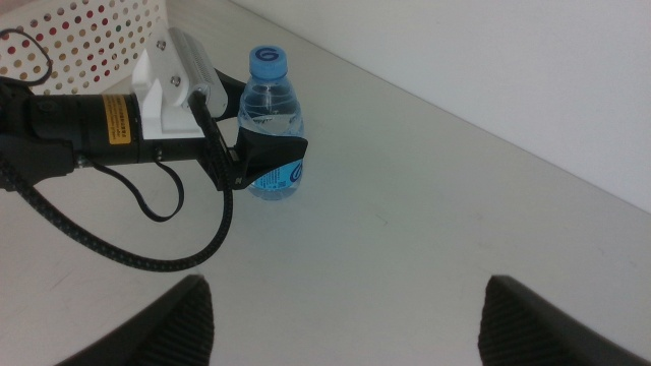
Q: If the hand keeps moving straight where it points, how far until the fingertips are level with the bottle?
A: ~309 mm
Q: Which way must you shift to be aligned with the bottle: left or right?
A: left
